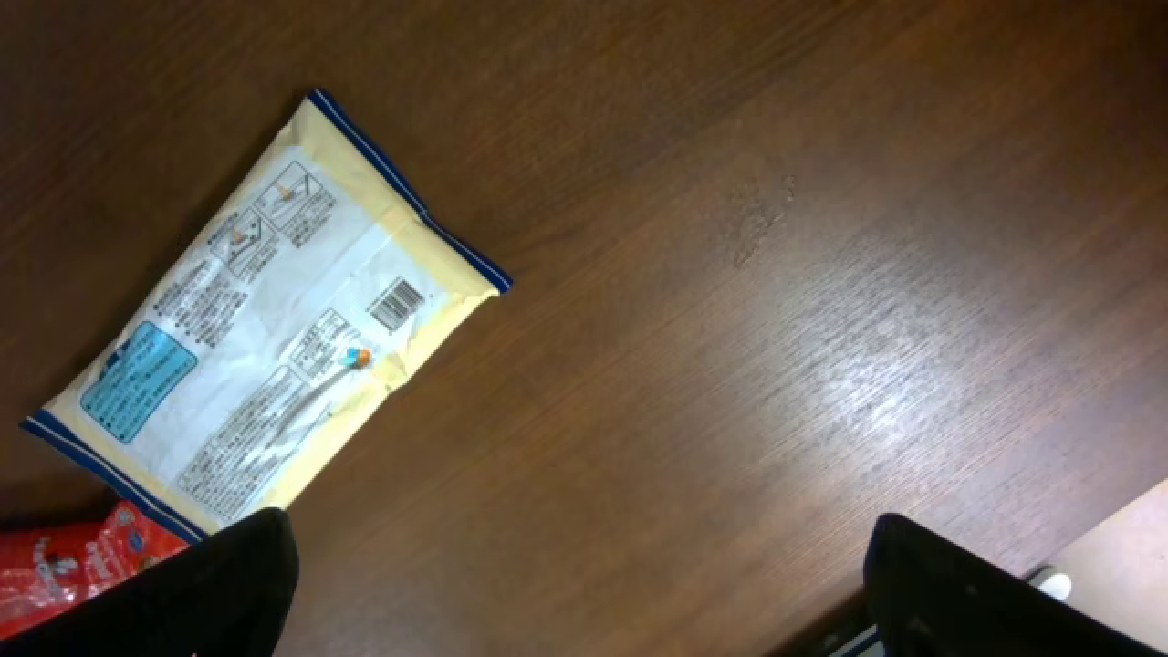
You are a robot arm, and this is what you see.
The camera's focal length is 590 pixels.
Q: If the camera were level and pointing due north, would the printed barcode be toward the east or west? Answer in JSON.
A: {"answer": "west"}
Q: After spinning the image half a turn, is the bag at column 322, row 285 on the right-hand side? Answer in JSON.
A: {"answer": "yes"}
Q: Someone directly in front of the camera, looking back at it, wants to face the printed barcode. Should they turn left or right? Answer in JSON.
A: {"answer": "right"}
